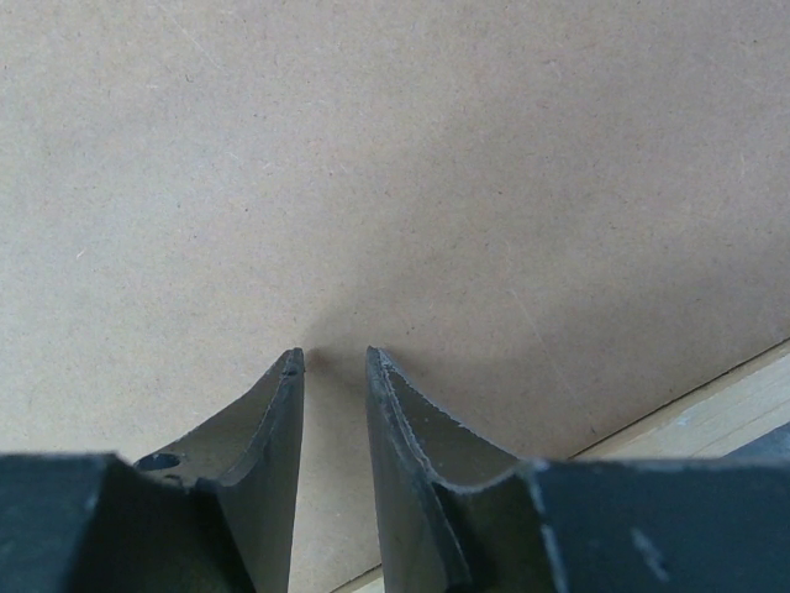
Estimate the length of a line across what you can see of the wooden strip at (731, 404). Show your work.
Actual size ≈ 1.8 cm
Endpoints: (718, 378), (751, 440)
Apparent size = √((751 - 718)² + (440 - 378)²) = 70 px
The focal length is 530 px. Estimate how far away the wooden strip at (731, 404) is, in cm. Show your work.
Distance = focal length × actual size / apparent size = 530 × 1.8 / 70 = 13.6 cm
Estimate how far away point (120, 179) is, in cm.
16.0
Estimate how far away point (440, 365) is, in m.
0.152
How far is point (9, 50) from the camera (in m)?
0.162
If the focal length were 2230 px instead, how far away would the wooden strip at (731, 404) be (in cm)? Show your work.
Distance = focal length × actual size / apparent size = 2230 × 1.8 / 70 = 57.3 cm
